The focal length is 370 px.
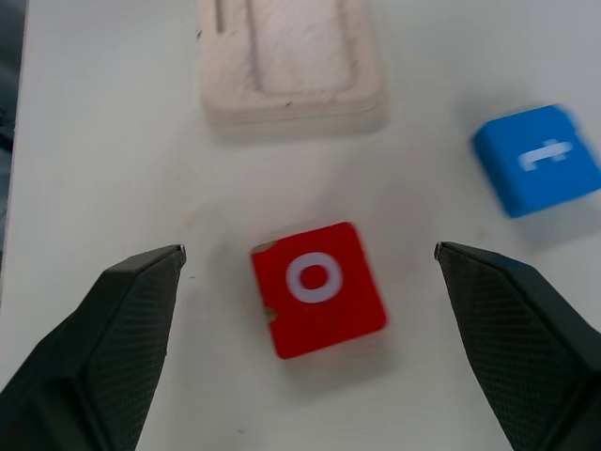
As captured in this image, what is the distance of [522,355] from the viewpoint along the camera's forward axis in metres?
0.07

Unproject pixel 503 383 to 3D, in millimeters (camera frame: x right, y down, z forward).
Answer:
(42, 32, 73)

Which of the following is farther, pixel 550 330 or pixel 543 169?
pixel 543 169

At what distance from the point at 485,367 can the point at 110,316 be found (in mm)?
76

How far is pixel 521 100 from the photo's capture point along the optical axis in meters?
0.13

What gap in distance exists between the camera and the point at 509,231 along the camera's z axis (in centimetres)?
11.8

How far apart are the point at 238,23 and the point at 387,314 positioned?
0.377 ft

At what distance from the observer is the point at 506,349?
0.07 metres

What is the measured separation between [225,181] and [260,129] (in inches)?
0.87

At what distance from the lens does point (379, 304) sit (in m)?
0.10

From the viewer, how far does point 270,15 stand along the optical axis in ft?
0.45

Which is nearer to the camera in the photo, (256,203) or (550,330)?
(550,330)

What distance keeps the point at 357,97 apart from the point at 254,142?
0.04 m

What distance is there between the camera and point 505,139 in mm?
118

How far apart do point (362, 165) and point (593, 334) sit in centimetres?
7.8

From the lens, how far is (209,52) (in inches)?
5.19

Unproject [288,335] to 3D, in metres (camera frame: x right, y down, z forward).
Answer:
(-0.002, 0.029, 0.098)

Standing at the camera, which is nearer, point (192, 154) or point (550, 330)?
point (550, 330)

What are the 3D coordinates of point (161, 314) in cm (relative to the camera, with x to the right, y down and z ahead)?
(-3.0, 2.0, 8.3)

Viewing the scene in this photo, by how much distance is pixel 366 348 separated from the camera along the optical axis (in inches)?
4.13

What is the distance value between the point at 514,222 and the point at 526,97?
0.159ft
